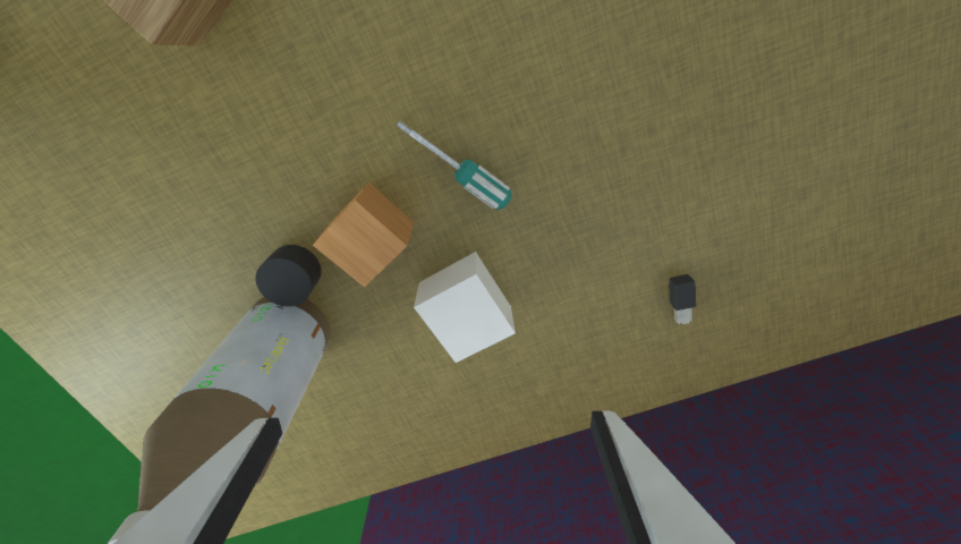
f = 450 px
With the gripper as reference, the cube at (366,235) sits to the left.
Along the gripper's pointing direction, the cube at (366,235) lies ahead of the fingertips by 0.20 meters.
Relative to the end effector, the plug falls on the right.
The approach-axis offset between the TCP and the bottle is 0.13 meters.
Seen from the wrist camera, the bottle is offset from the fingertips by 0.13 meters left.
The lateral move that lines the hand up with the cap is 0.13 meters left.
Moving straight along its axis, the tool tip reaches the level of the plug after 0.24 meters.
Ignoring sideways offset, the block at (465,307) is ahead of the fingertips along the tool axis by 0.21 meters.
